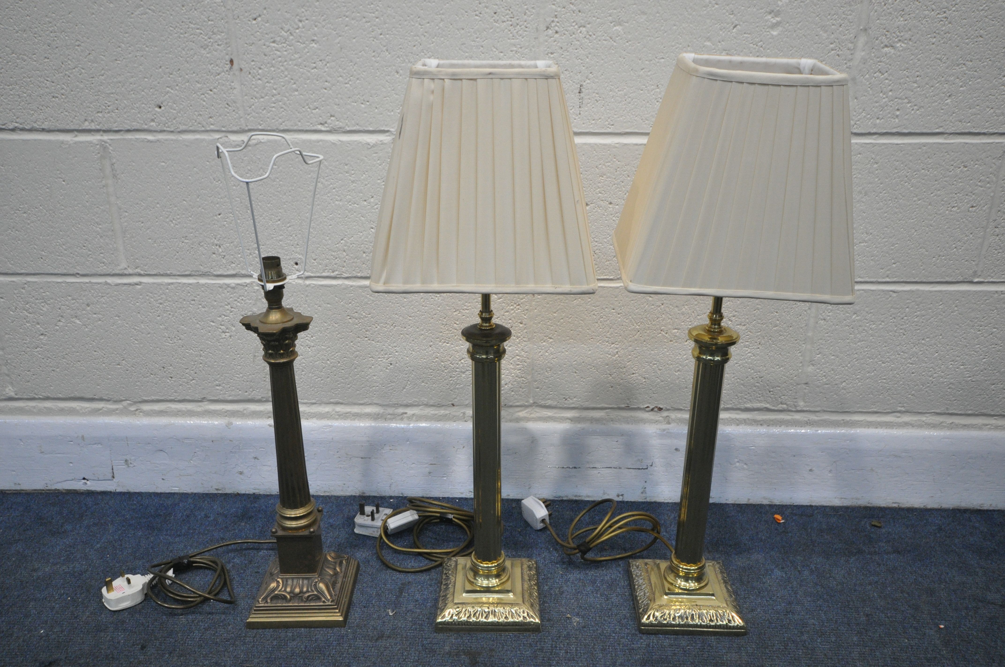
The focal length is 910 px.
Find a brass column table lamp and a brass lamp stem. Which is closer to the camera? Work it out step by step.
Brass column table lamp: pixel (739, 242), depth ≈ 102.3 cm
Brass lamp stem: pixel (295, 513), depth ≈ 130.9 cm
Depths: 102.3 < 130.9
Answer: brass column table lamp
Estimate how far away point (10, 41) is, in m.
1.345
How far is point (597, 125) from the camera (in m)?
1.367
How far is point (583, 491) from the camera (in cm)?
157.2
